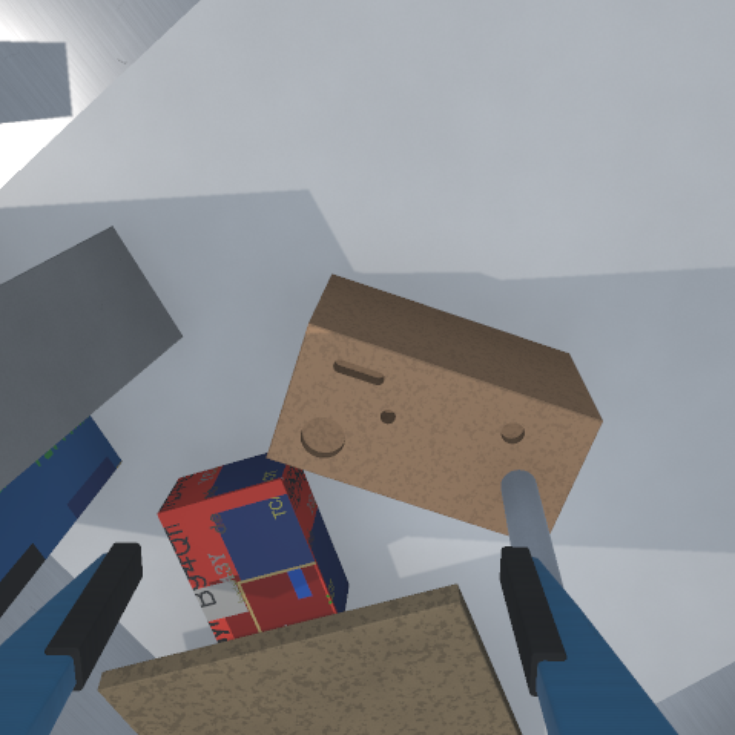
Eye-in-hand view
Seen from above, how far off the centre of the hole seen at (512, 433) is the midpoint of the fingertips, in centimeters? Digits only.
5.0
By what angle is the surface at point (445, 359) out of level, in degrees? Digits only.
90
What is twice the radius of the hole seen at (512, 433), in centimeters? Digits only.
0.7
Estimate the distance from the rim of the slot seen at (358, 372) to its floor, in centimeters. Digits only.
0.6
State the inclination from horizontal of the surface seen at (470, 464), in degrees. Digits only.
0
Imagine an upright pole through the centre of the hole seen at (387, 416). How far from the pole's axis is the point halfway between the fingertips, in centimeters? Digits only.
1.9
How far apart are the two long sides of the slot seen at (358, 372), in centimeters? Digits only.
0.4
